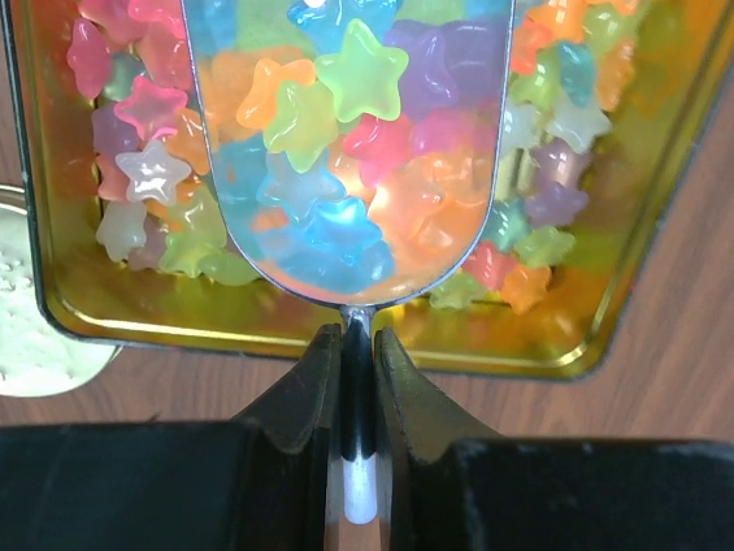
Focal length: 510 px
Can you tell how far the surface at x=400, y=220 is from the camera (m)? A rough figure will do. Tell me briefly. The surface at x=400, y=220 lies at roughly 0.11 m from the camera.
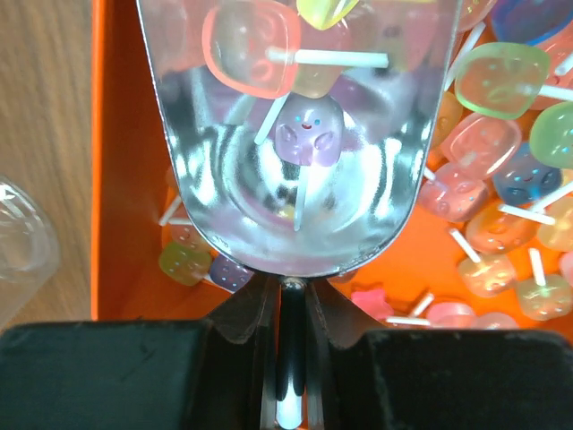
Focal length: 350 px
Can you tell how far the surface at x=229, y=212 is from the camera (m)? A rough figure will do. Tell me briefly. The surface at x=229, y=212 lies at roughly 0.10 m from the camera.
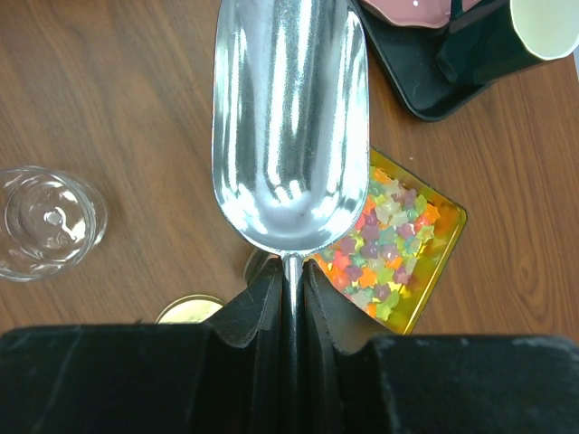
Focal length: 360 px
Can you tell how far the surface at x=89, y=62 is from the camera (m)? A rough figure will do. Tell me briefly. The surface at x=89, y=62 lies at roughly 0.30 m from the camera.
